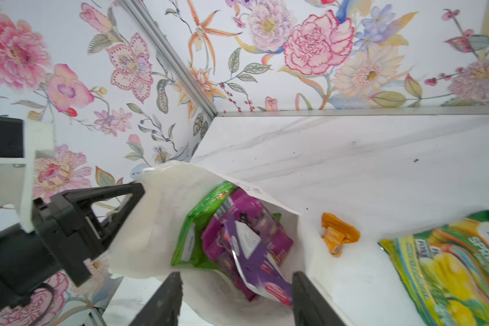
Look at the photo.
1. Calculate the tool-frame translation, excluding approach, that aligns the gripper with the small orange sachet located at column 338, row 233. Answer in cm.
Move 18.9 cm to the right and 17.5 cm down.
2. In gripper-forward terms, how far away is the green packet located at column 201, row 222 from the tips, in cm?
The green packet located at column 201, row 222 is 19.1 cm ahead.
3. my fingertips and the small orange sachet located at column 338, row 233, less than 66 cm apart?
Yes
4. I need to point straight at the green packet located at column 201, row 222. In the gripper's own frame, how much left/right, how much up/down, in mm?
The sideways and vertical offset from the gripper's axis to the green packet located at column 201, row 222 is 58 mm to the left and 125 mm down.
